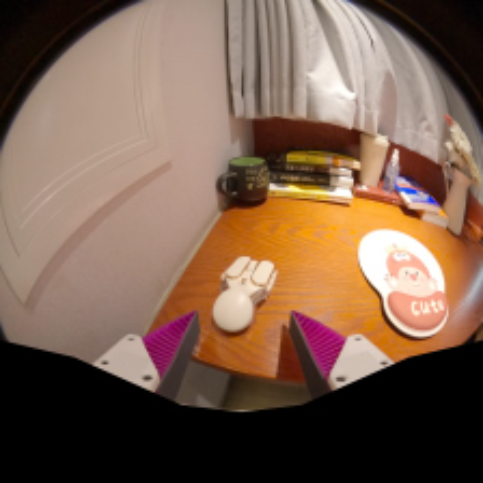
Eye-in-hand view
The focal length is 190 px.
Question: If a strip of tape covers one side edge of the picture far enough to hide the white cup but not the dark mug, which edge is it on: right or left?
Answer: Right

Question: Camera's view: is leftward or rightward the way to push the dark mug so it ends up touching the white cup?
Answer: Rightward

